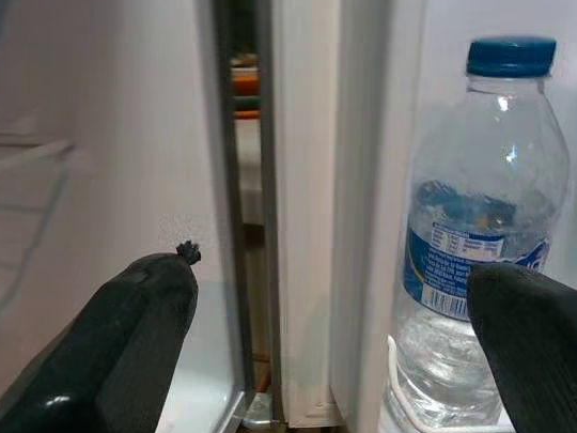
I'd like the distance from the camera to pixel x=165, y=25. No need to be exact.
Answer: about 23 centimeters
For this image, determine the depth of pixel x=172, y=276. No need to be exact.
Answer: about 9 centimeters
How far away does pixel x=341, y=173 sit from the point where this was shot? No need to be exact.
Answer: about 21 centimeters
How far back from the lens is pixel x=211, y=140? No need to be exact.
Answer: about 25 centimeters
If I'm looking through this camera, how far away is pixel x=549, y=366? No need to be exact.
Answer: about 7 centimeters
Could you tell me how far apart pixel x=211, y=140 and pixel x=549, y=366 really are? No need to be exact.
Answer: about 21 centimeters
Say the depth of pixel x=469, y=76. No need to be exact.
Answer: about 17 centimeters
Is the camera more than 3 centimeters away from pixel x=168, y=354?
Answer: yes
